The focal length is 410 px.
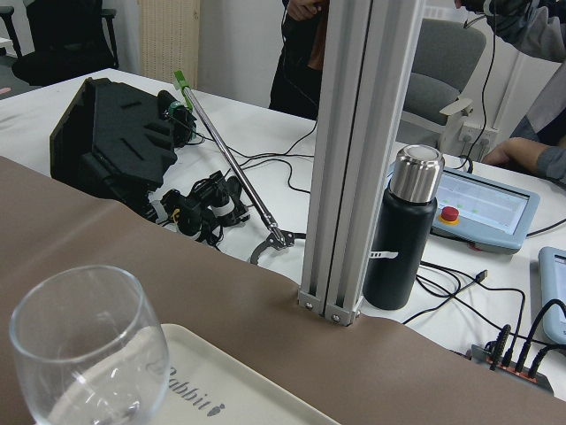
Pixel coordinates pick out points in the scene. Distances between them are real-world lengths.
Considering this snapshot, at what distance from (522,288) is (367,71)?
532 mm

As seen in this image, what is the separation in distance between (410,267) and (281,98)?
101.0 centimetres

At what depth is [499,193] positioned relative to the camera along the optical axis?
83.0 cm

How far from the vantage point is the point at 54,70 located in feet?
7.75

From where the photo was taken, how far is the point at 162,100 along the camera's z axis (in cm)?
96.5

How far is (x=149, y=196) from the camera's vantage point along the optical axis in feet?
2.67

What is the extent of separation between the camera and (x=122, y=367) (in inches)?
8.00

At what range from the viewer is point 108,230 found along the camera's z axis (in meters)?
0.56

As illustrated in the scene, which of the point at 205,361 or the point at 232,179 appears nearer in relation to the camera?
the point at 205,361

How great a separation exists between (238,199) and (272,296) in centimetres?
31.1

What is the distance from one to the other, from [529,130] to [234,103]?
0.84 m

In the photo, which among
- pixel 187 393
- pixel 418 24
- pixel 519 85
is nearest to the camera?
pixel 418 24

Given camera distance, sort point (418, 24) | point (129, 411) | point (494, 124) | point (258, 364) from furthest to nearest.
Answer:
point (494, 124), point (258, 364), point (418, 24), point (129, 411)

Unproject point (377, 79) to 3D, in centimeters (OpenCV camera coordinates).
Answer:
(6.8, -9.6, 29.9)

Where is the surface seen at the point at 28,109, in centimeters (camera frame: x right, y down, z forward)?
(-71.5, -28.5, 114.1)

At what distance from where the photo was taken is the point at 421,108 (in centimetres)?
200.5

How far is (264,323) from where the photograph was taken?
1.457ft

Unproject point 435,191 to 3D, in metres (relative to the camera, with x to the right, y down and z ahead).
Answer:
(0.188, -0.024, 0.508)

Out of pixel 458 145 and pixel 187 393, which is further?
pixel 458 145

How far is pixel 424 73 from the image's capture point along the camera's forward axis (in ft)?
6.51

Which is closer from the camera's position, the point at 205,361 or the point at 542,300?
the point at 205,361

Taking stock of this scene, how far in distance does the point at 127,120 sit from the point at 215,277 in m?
0.41

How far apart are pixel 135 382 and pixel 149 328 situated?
0.03 metres
